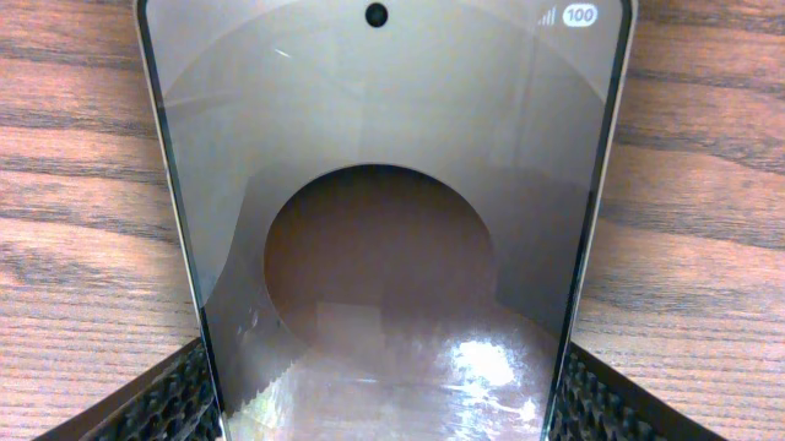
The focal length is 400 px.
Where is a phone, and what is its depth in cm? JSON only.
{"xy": [385, 129], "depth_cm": 6.8}
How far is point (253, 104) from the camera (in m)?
0.066
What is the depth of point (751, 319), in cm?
9.0
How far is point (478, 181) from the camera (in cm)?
7.1
